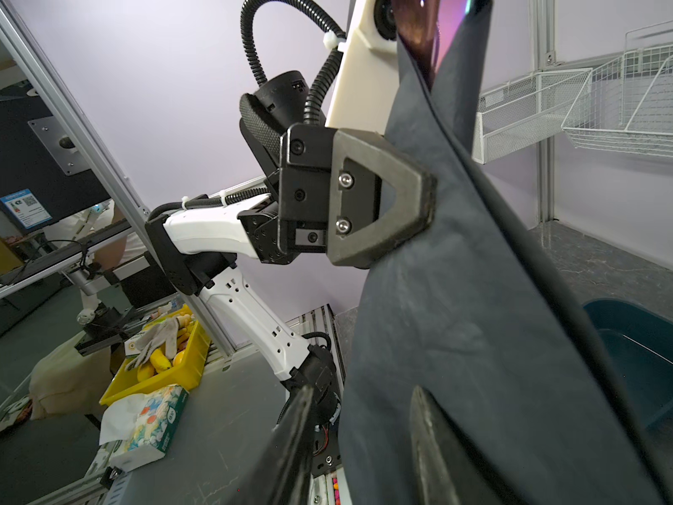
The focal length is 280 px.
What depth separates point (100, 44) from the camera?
0.56m

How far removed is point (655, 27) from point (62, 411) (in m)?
2.32

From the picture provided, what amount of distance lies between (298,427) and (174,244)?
38.9cm

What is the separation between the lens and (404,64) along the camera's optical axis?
0.353 feet

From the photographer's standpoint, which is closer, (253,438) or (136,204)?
(253,438)

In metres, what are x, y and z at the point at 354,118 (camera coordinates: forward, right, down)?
(0.157, 0.011, -0.071)

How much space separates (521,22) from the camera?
0.63m

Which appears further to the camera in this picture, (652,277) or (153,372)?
(153,372)

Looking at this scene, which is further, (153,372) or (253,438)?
(153,372)

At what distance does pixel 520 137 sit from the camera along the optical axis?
568 mm

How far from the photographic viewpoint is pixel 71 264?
0.71 meters

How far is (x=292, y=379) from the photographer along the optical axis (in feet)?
1.55

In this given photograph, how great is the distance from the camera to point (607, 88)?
21.28 inches

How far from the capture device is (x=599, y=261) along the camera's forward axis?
1.999 ft

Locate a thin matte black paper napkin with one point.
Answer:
(457,327)

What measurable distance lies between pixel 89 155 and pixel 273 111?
59.5cm

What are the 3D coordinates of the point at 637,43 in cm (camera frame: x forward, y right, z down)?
(46.9, 56.6, -36.8)

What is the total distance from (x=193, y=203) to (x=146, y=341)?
25.37 inches
